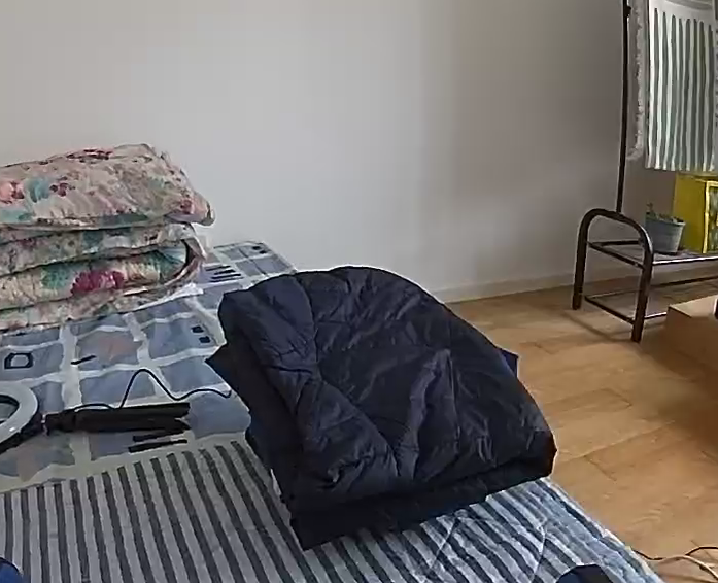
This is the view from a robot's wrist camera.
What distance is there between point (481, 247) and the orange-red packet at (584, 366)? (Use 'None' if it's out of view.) None
Quick one: depth of the folded floral duvet at (41, 241)? (Use 'None' if it's out of view.) 1.19 m
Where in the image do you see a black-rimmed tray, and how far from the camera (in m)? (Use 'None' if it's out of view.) None
Where in the image can you see a dark navy quilted garment? (Use 'None' if it's out of view.) (380, 402)
